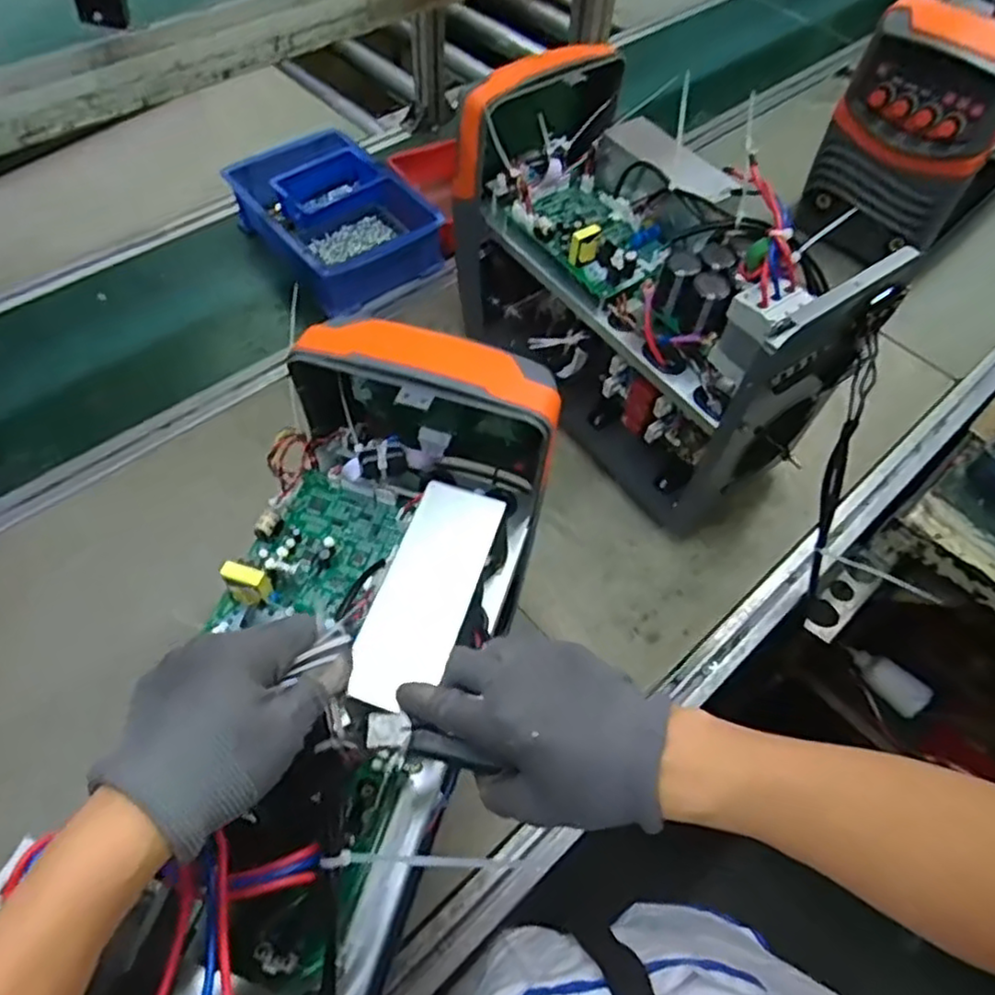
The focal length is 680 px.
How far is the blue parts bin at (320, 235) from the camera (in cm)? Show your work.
Endpoints: (274, 148), (402, 286)
Actual span ~ 28.0 cm
Apparent span = sqrt((402 - 274)**2 + (286 - 148)**2) = 188 px
Depth = focal length * actual span / apparent span = 680 * 28.0 / 188 = 101.3 cm
